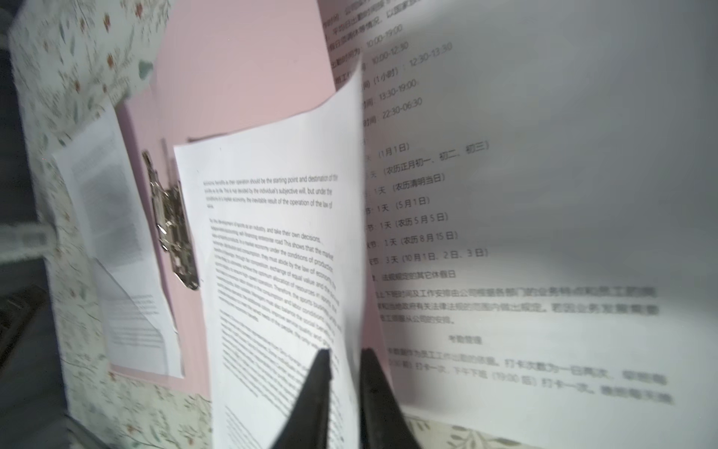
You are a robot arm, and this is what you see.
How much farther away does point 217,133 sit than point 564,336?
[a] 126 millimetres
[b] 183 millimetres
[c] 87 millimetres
c
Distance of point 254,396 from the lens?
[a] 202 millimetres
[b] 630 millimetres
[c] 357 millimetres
a
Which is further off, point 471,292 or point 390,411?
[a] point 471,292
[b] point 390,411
a
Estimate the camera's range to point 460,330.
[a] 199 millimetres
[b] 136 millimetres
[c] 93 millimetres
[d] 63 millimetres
b
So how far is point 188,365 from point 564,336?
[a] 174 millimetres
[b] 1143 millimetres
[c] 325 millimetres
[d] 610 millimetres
c
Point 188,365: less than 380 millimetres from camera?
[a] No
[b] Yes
b
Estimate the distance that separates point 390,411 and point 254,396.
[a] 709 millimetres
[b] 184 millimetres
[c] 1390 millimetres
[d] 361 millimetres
b
